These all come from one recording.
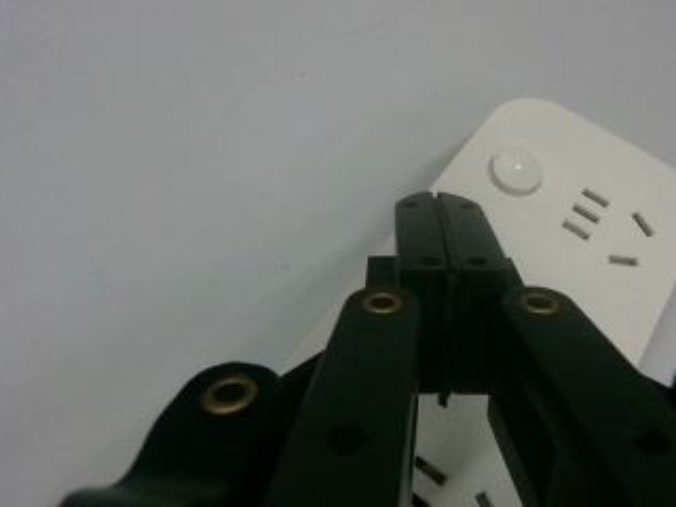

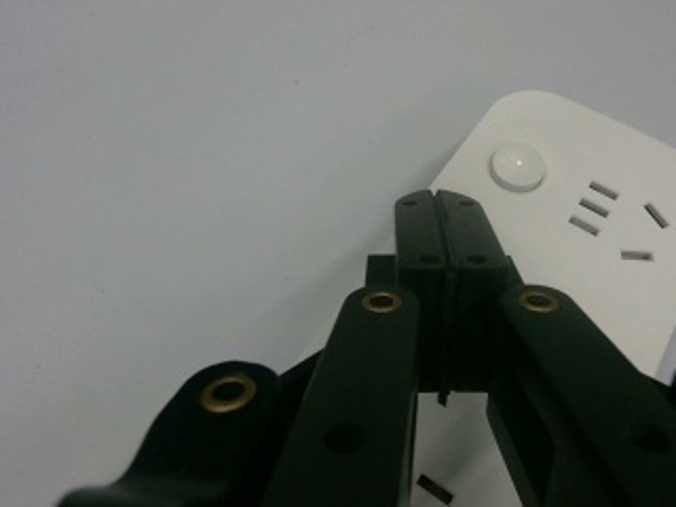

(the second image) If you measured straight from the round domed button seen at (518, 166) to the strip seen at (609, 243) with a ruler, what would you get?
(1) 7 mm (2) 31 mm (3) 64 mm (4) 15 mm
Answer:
2
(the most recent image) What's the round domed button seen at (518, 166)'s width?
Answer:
14 mm.
